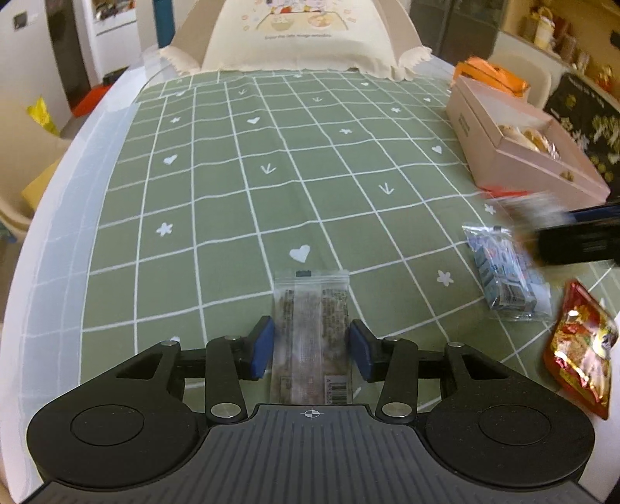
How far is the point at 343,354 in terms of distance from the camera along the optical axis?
5.55 inches

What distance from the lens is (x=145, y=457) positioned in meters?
0.041

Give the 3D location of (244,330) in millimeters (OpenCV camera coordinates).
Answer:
(-39, 44, 165)

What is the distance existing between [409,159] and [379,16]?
381 mm

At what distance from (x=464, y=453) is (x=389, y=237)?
183mm

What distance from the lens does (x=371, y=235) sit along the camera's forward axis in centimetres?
21.5

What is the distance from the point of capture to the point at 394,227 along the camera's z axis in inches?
8.74

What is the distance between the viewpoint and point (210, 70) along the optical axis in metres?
0.429

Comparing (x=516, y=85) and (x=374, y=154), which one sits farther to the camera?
(x=516, y=85)

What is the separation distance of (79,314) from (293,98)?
1.168 feet

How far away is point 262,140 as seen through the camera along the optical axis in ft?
0.935

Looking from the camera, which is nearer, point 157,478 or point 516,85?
point 157,478

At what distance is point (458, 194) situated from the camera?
0.834ft

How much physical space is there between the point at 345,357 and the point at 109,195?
10.24 inches

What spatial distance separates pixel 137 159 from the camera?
266 mm

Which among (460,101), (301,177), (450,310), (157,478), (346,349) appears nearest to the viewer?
(157,478)

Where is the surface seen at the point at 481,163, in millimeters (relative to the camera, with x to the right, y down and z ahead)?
(179, -96, 253)

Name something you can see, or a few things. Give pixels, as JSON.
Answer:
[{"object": "clear brown-bar packet", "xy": [310, 329]}]
